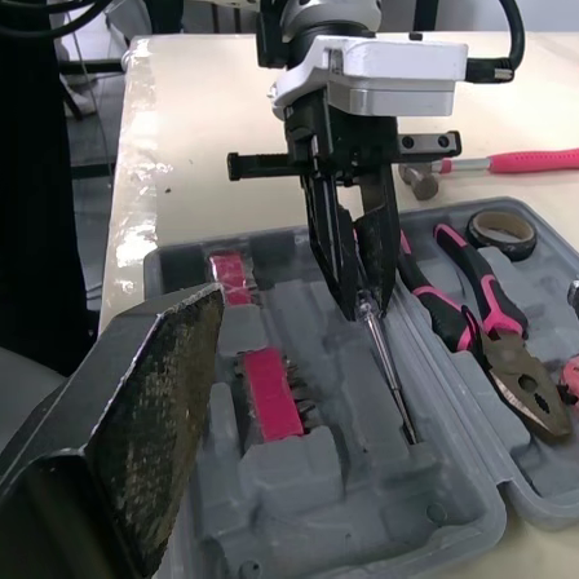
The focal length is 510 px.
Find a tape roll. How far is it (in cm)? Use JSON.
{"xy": [504, 229], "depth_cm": 32.3}
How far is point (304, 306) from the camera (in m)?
0.265
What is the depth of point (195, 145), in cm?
42.7
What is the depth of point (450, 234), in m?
0.303
